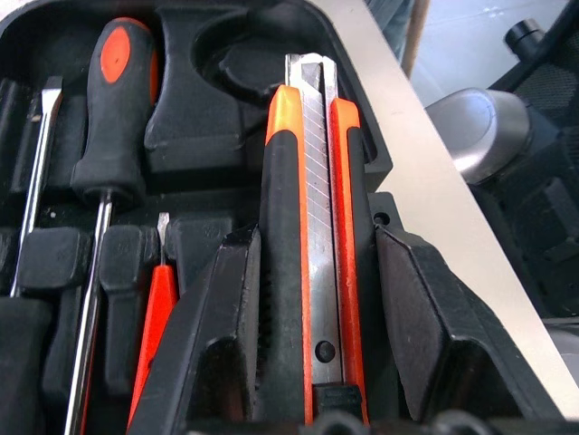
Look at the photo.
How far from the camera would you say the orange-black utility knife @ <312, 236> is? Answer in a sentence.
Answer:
The camera is 9.6 cm from the orange-black utility knife @ <312, 236>.
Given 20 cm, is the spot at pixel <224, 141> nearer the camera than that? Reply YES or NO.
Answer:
YES
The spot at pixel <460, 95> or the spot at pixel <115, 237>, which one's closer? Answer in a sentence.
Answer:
Pretty sure it's the spot at pixel <115, 237>.
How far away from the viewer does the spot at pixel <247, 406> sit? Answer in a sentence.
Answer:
That's 6.6 cm.
